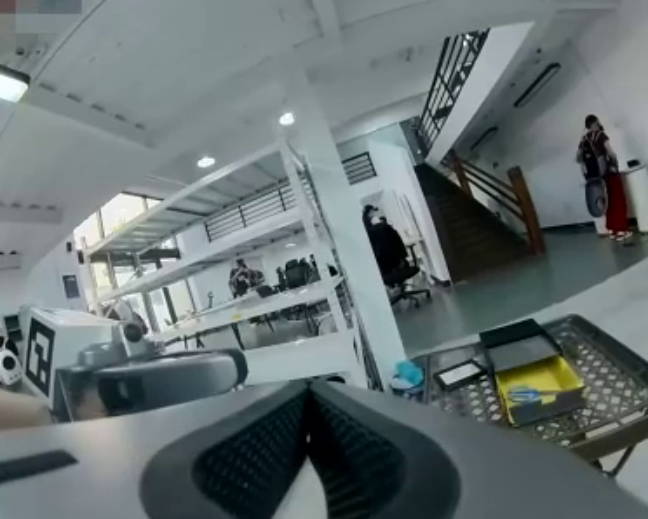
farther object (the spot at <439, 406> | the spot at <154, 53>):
The spot at <154, 53>.
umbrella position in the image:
Not in this picture.
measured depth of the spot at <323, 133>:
1.80 m.
